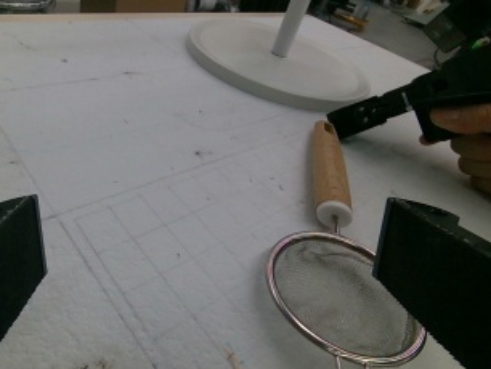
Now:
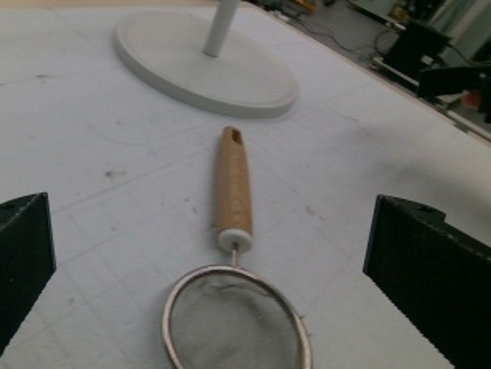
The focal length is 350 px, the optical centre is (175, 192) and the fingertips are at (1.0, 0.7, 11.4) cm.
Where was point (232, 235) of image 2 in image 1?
[331, 207]
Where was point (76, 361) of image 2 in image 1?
[189, 305]
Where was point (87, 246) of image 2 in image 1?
[186, 211]
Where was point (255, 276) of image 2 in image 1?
[355, 243]
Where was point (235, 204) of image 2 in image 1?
[332, 181]
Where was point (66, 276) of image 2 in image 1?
[171, 235]
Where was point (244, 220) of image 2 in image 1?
[342, 195]
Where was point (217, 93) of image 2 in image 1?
[290, 87]
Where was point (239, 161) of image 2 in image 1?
[334, 147]
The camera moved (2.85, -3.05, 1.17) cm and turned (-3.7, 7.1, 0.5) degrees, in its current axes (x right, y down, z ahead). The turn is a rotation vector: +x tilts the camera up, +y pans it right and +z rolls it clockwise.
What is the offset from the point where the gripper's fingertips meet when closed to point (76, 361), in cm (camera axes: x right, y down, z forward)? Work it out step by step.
Same point in image 1: (189, 305)
Lens distortion: small
Corrected for the turn = (189, 305) rotated by (3.7, -7.1, -0.5) degrees = (147, 281)
Parallax in y = 281 − 361 = -80 px
Pixels from centre = 281 − 192 = 89 px
Depth = (focal length × move down − pixels from centre × move ahead) ÷ parallax = (350 × (-3.05) − 89 × 1.17) ÷ (-80) = (-1067.5 − 104.13) ÷ (-80) = -1171.63 ÷ (-80) = 14.6 cm
Right of the camera = (x − centre x) × depth ÷ focal length = (76 − 175) × 14.6 ÷ 350 = -4.1 cm
Down from the camera = (y − centre y) × depth ÷ focal length = (361 − 192) × 14.6 ÷ 350 = 7.0 cm
Offset = (right, down, depth) − fingertips = (-4.1, 7.0, 14.6) − (1.0, 0.7, 11.4) = (-5.1, 6.3, 3.2) cm
Between the fingers? no
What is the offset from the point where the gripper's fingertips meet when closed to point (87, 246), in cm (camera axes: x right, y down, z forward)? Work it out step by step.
Same point in image 1: (186, 211)
Lens distortion: small
Corrected for the turn = (186, 211) rotated by (3.7, -7.1, -0.5) degrees = (143, 188)
Parallax in y = 188 − 246 = -58 px
Pixels from centre = 188 − 192 = -4 px
Depth = (focal length × move down − pixels from centre × move ahead) ÷ parallax = (350 × (-3.05) − (-4) × 1.17) ÷ (-58) = (-1067.5 − (-4.68)) ÷ (-58) = -1062.82 ÷ (-58) = 18.3 cm
Right of the camera = (x − centre x) × depth ÷ focal length = (87 − 175) × 18.3 ÷ 350 = -4.6 cm
Down from the camera = (y − centre y) × depth ÷ focal length = (246 − 192) × 18.3 ÷ 350 = 2.8 cm
Offset = (right, down, depth) − fingertips = (-4.6, 2.8, 18.3) − (1.0, 0.7, 11.4) = (-5.6, 2.1, 6.9) cm
Between the fingers? no
